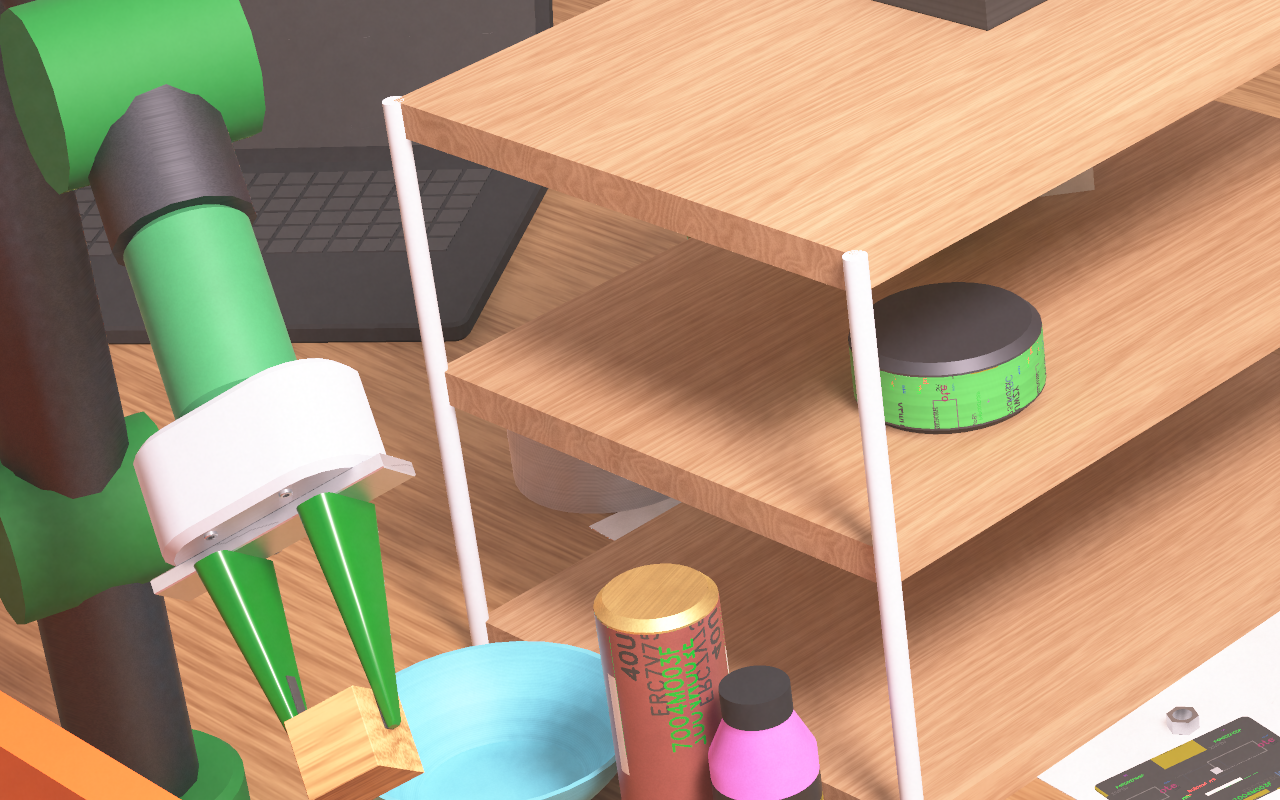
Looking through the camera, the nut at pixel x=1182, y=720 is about 5.5 ft away.
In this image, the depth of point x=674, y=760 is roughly 5.2 ft.
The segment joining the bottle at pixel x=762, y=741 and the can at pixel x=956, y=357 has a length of 0.6 ft.
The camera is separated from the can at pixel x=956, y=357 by 5.3 ft.
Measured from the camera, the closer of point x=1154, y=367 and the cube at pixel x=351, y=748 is the cube at pixel x=351, y=748.
